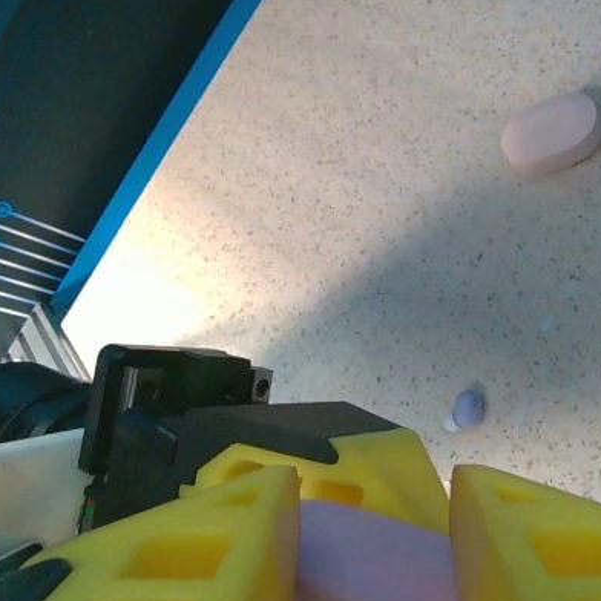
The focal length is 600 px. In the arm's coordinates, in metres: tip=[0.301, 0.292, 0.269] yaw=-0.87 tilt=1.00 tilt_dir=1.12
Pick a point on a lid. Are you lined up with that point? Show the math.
Lid: pixel (371, 580)
Going straight down, the gripper lands at: (408, 499)
Error right in the image: about 0.000 m
Error up in the image: about -0.011 m
Image right, in the arm's axes = (cos(yaw), sin(yaw)) = (cos(-0.87), sin(-0.87)) = (0.645, -0.764)
Image up, in the arm's axes = (-sin(yaw), cos(yaw)) = (0.764, 0.645)
Move = error right * image right + error up * image up = 0.000 * (0.645, -0.764) + (-0.011) * (0.764, 0.645) = (-0.008, -0.007) m
Target = tip + move = (0.301, 0.292) + (-0.008, -0.007) = (0.293, 0.285) m
Distance to move = sqrt((-0.008)^2 + (-0.007)^2) = 0.011 m
Lined up (within 0.02 m)? 0.011 < 0.02, so yes
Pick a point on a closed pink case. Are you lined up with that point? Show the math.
Closed pink case: pixel (548, 132)
Going straight down, the gripper lands at: (408, 499)
Error right in the image: about -0.015 m, after correcting for the viewing angle (in raw pixels, the point is right of the landing spot)
Error up in the image: about 0.218 m
Image right, in the arm's axes = (cos(yaw), sin(yaw)) = (cos(-0.87), sin(-0.87)) = (0.645, -0.764)
Image up, in the arm's axes = (-sin(yaw), cos(yaw)) = (0.764, 0.645)
Move = error right * image right + error up * image up = -0.015 * (0.645, -0.764) + 0.218 * (0.764, 0.645) = (0.157, 0.152) m
Target = tip + move = (0.301, 0.292) + (0.157, 0.152) = (0.458, 0.444) m
Distance to move = sqrt(0.157^2 + 0.152^2) = 0.219 m
Lined up (within 0.02 m)? 0.219 >= 0.02, so no
